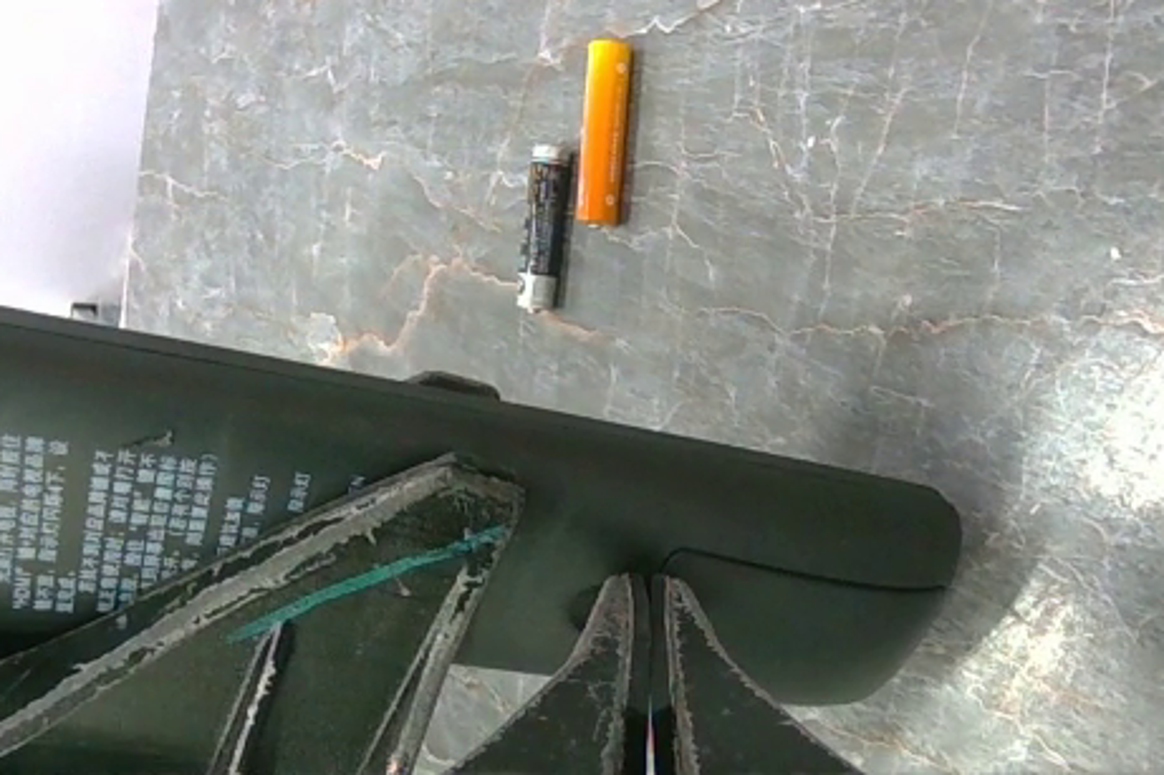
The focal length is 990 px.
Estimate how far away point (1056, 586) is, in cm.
17.3
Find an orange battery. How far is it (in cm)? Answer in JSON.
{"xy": [604, 130], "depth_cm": 23.6}
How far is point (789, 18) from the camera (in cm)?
20.6
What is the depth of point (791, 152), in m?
0.208
